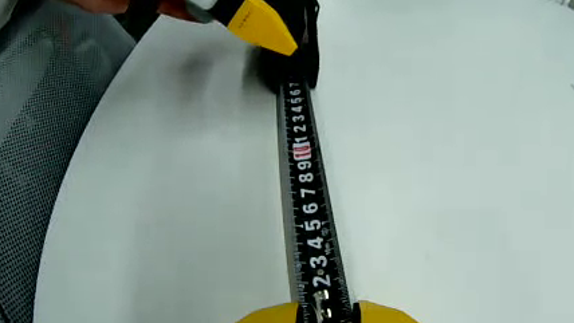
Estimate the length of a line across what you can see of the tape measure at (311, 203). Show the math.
Real span ≈ 2.4 cm
Edge pixels: (285, 209), (329, 200)
Apparent span = √((329 - 285)² + (209 - 200)²) = 45 px
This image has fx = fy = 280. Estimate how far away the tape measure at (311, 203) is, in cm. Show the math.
Distance from the camera = focal length · real span / apparent span = 280 · 2.4 / 45 = 14.9 cm
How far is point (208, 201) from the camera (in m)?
0.163
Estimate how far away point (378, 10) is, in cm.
33.0
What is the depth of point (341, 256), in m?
0.137
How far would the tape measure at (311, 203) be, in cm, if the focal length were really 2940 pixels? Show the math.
Distance from the camera = focal length · real span / apparent span = 2940 · 2.4 / 45 = 156.8 cm
